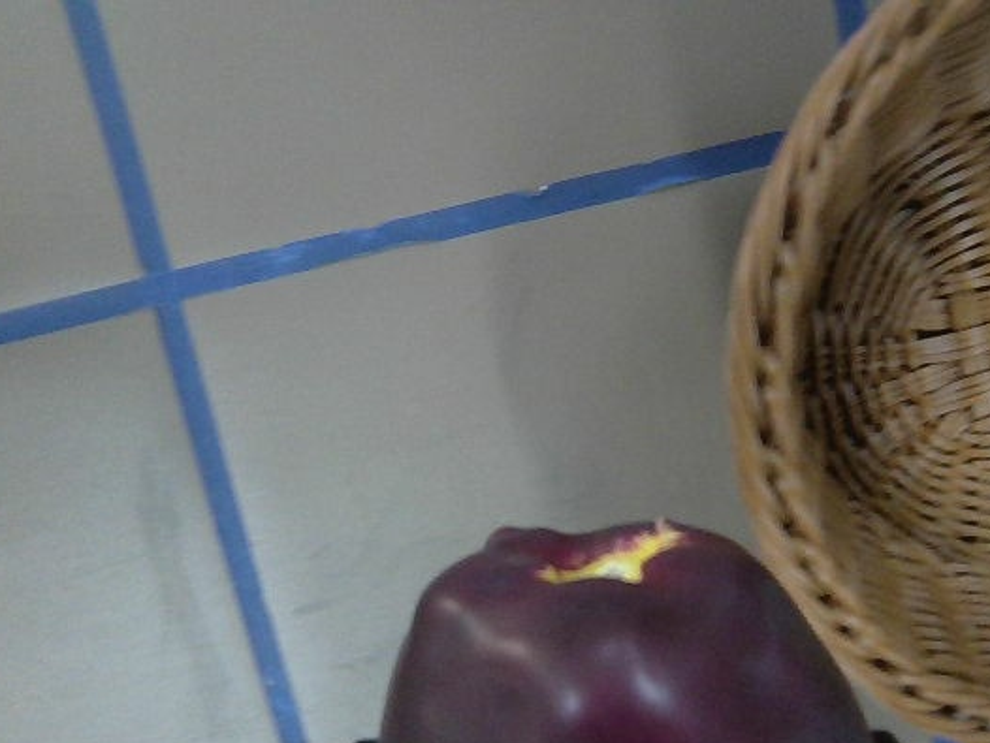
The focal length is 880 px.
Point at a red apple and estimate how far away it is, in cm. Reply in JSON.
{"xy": [622, 725], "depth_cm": 11.3}
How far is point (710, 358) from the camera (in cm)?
29.6
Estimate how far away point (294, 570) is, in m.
0.307
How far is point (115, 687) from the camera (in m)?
0.314
